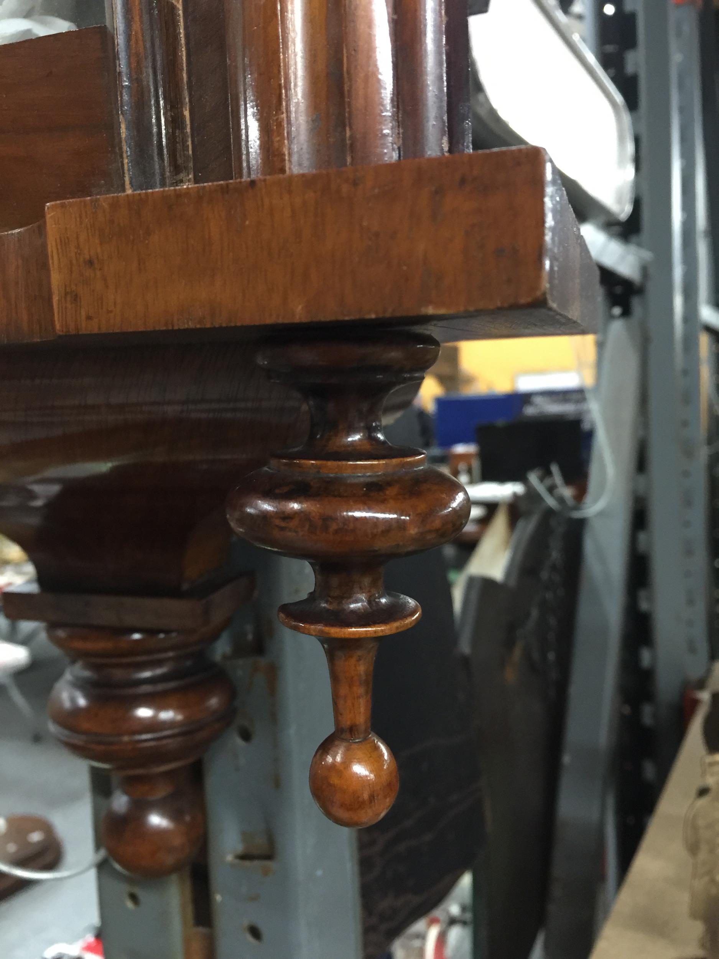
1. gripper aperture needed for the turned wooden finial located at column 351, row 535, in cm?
I'd say 4.1 cm.
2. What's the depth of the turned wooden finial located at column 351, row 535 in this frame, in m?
The depth is 0.185 m.
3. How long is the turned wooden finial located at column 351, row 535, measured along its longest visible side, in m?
0.093 m or so.
